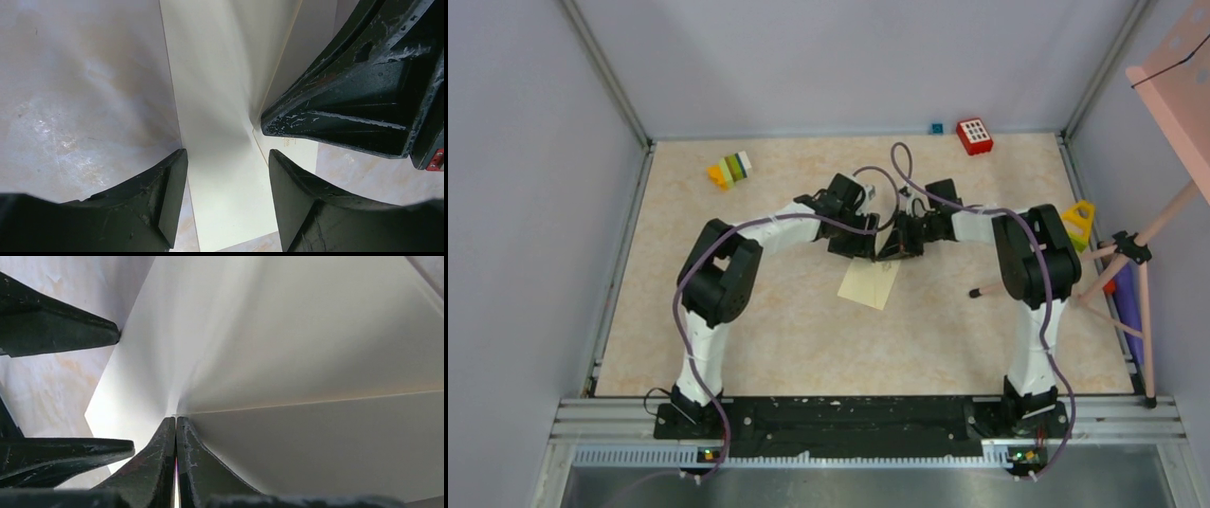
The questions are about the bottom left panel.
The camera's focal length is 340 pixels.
**How far is the envelope near <296, 326> from me, looking through this camera? In mm, please.**
97

**For the log: distance between the spot at <206, 442> and the envelope near <296, 326>? In mm, please.**
67

**Camera-wise, the spot at <12, 302> or the spot at <191, 452>, which is closer?**
spot at <191, 452>

**Check which of the spot at <206, 442> and the spot at <387, 265> is farther from the camera.**
spot at <206, 442>

**Could you estimate how far the spot at <197, 325> is from the camera? In mm, please.**
127

**Give the depth of the spot at <277, 395> relative to the camera. In mm, please.**
110

**distance from camera to the spot at <428, 366>? In mm, please.**
78

